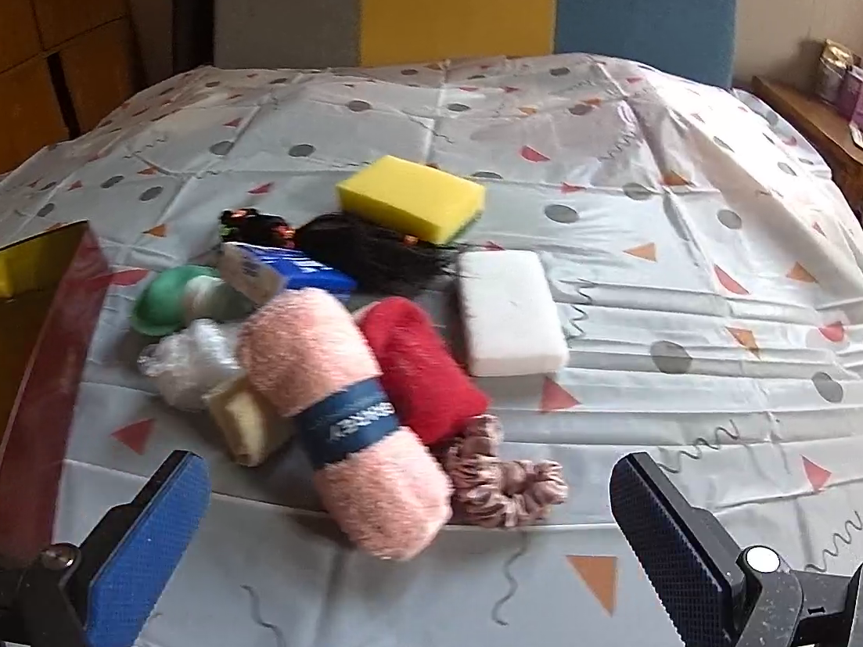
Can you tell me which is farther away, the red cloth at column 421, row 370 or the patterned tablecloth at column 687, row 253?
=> The patterned tablecloth.
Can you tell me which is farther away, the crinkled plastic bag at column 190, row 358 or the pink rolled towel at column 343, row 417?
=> The crinkled plastic bag.
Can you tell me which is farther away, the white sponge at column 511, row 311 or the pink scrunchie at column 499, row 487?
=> The white sponge.
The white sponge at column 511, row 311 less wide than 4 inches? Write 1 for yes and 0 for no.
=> 1
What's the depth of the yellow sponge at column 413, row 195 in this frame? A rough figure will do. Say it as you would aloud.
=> Fourteen inches.
